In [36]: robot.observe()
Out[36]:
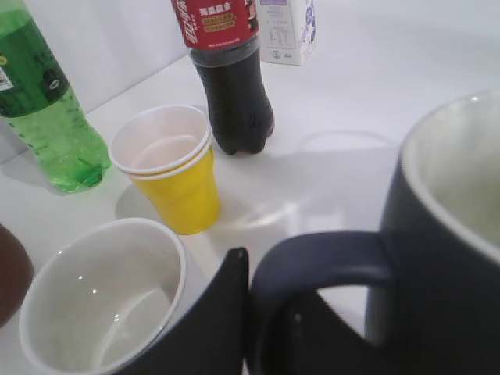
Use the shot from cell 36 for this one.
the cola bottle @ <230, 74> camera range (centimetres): 30
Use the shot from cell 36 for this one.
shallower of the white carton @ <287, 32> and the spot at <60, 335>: spot at <60, 335>
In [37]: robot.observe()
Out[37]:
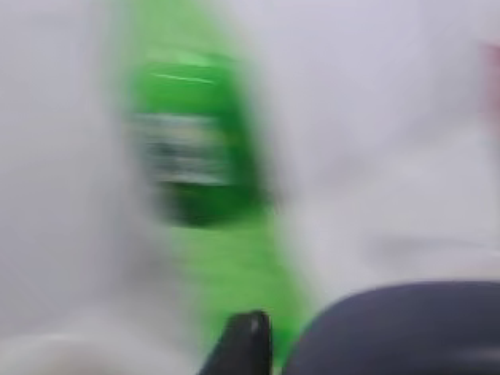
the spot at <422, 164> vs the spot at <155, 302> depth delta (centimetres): 8
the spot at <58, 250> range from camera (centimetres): 46
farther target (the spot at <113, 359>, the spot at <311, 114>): spot at <311, 114>
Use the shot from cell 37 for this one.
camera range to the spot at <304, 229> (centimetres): 51
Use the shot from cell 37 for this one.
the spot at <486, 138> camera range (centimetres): 57
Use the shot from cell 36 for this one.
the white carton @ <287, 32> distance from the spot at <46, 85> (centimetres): 25
